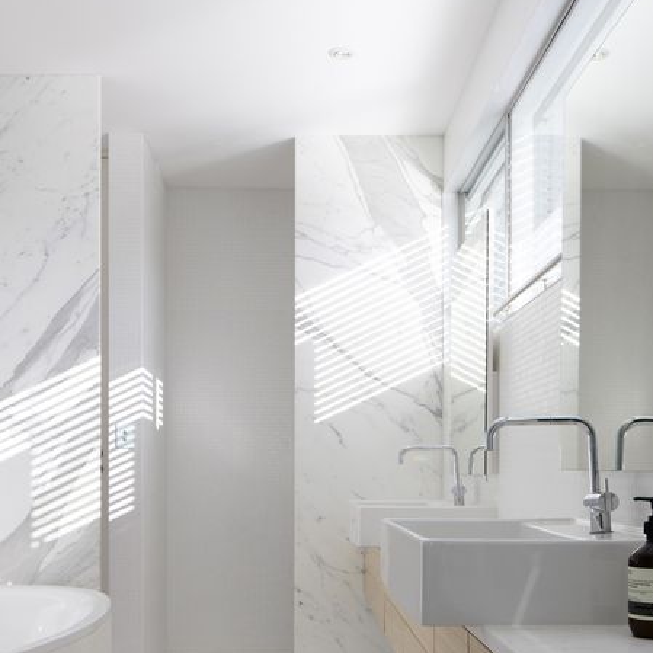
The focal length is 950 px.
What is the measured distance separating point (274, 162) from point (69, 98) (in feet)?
3.75

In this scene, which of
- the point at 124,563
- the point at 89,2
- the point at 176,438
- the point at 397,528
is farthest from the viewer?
the point at 176,438

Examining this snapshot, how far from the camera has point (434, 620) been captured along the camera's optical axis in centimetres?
148

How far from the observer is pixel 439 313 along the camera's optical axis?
4.17 m

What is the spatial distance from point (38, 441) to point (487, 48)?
6.89 feet

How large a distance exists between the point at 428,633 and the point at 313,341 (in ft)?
7.15

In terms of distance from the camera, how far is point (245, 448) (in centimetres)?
473

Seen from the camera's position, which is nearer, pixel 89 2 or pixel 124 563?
pixel 89 2

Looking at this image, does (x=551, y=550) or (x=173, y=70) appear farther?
(x=173, y=70)

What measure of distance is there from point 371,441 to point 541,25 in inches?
78.3

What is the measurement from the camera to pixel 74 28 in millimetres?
3280

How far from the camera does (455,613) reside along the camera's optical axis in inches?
58.8

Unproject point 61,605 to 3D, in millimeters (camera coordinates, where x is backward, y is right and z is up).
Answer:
(-3110, -892, -940)

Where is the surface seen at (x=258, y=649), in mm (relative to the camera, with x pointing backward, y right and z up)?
(-4597, -341, -1608)

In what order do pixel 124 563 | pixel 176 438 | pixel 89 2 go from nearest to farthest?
1. pixel 89 2
2. pixel 124 563
3. pixel 176 438

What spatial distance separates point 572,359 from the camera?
235cm

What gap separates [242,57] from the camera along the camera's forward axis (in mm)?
3466

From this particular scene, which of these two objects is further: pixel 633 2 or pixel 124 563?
pixel 124 563

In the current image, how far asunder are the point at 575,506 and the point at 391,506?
93 centimetres

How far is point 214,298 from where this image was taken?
190 inches

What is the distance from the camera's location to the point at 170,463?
4688 mm

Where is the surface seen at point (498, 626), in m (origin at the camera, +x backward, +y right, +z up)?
(-1.49, 0.27, -0.48)

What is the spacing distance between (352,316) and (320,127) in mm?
807
